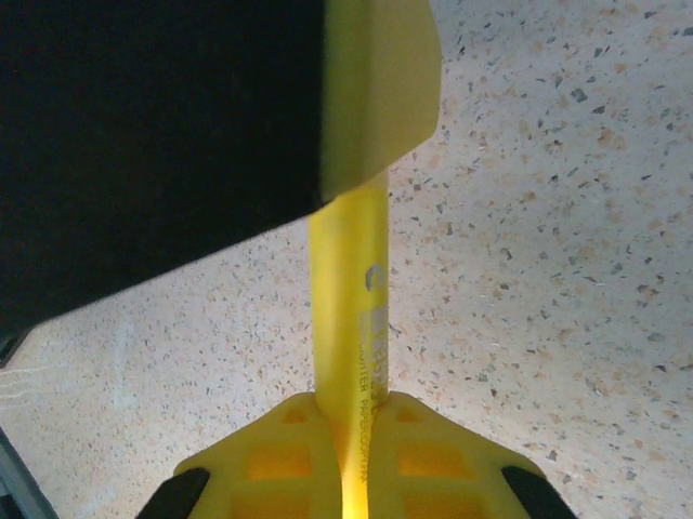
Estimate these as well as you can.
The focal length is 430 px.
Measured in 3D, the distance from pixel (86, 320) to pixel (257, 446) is 33.7 centimeters.
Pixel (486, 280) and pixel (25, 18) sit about 13.4 centimeters from each other.
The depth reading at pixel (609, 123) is 12.1 centimeters.
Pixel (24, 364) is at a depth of 43.4 centimeters.
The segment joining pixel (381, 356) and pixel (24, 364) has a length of 49.9 centimeters.
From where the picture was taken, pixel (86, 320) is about 34.2 centimeters away.
